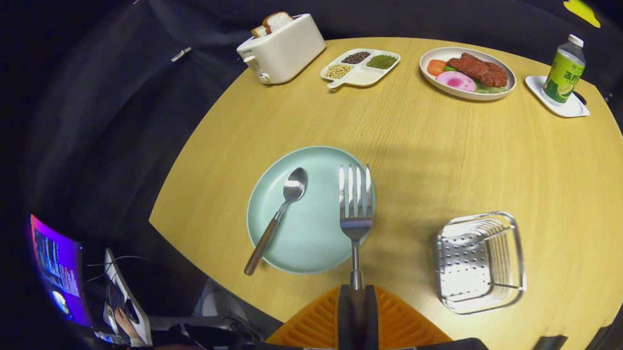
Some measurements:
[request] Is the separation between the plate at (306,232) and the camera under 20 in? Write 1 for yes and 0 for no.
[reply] 1
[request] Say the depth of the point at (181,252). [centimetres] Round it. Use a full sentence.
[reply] The camera is separated from the point at (181,252) by 45 cm.
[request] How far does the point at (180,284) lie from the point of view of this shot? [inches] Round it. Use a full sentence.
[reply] From the lens, the point at (180,284) is about 42 in away.
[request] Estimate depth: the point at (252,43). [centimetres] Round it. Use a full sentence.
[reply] The estimated depth of the point at (252,43) from the camera is 46 cm.
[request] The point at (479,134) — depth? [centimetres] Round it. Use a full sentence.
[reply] In this image, the depth of the point at (479,134) is roughly 29 cm.
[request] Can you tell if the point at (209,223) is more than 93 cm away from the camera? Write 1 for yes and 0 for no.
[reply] 0
